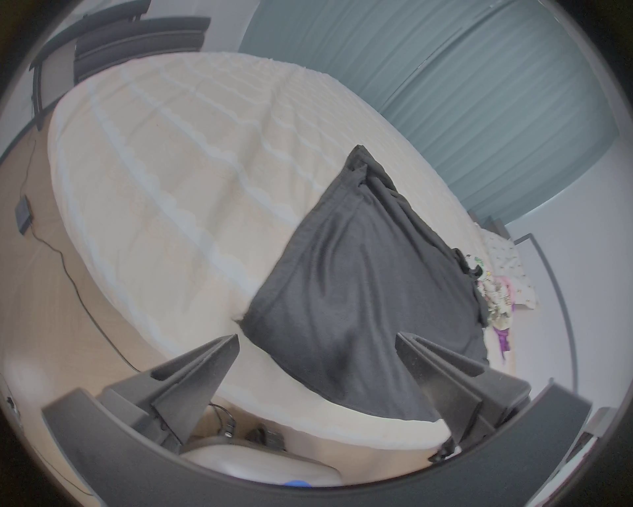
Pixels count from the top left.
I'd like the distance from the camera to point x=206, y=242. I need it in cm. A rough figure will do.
~12 centimeters.
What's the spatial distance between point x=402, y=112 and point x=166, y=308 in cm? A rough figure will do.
~175 centimeters.
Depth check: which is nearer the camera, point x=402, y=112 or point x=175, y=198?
Point x=175, y=198.
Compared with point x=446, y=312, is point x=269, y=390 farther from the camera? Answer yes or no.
No.
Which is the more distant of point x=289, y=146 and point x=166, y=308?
Point x=289, y=146.
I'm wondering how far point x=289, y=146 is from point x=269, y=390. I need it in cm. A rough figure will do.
~28 centimeters.
